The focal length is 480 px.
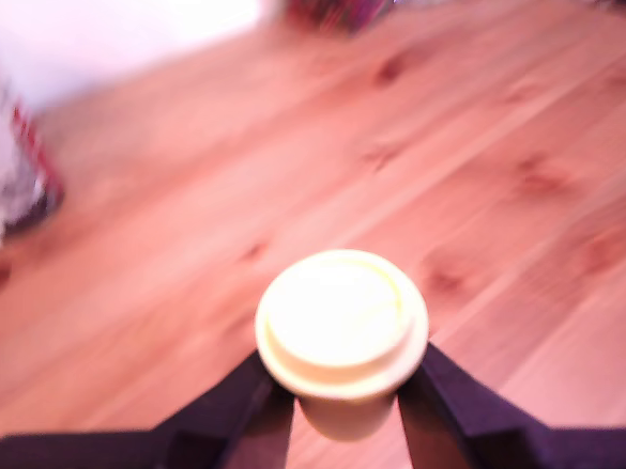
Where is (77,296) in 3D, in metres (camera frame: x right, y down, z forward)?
(-0.160, 0.042, 0.334)

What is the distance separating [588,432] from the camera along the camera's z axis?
5.3 centimetres

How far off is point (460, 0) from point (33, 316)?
613mm

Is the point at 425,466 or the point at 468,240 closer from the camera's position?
the point at 425,466

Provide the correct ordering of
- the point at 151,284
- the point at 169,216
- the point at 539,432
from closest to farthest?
1. the point at 539,432
2. the point at 151,284
3. the point at 169,216

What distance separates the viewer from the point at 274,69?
1.777ft

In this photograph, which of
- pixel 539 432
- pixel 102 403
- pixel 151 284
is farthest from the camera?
pixel 151 284

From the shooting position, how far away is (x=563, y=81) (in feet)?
1.564

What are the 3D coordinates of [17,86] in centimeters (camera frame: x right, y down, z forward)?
(-29.4, -14.9, 48.9)

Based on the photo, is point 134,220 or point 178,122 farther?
point 178,122

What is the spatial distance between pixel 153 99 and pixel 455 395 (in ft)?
1.634

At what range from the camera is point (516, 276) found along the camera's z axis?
31.4 centimetres

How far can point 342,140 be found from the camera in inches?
17.15

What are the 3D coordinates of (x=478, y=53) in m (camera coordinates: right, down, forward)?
(0.183, -0.200, 0.530)

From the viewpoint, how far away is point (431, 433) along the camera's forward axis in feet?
0.285

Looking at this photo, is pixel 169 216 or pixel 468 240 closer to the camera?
pixel 468 240

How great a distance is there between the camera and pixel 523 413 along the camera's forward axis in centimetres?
8.0

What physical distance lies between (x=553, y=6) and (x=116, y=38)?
20.64 inches

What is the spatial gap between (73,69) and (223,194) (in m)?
0.253

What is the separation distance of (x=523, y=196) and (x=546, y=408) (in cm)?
17.1

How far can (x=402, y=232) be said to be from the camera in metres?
0.350

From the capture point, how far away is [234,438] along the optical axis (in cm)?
7.5

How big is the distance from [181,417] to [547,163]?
385 millimetres
